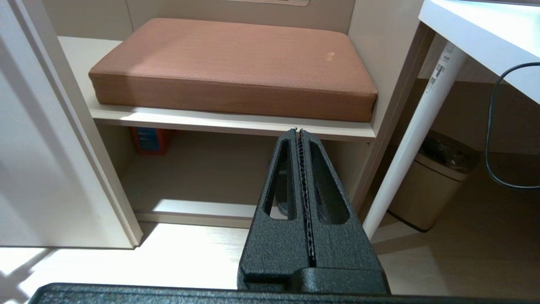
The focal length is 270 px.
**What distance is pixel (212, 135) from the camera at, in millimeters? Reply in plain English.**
The camera is separated from pixel (212, 135) by 1149 millimeters.

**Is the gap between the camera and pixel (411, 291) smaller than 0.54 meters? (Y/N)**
N.

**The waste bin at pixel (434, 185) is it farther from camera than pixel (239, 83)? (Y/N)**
Y.

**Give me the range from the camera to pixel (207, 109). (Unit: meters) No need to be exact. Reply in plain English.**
In this image, the depth of pixel (207, 109) is roughly 0.68 meters.

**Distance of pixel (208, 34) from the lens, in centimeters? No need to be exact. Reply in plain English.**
The z-distance from the camera to pixel (208, 34) is 83 centimeters.

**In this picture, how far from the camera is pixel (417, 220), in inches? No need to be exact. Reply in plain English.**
In camera coordinates, pixel (417, 220) has a depth of 36 inches.

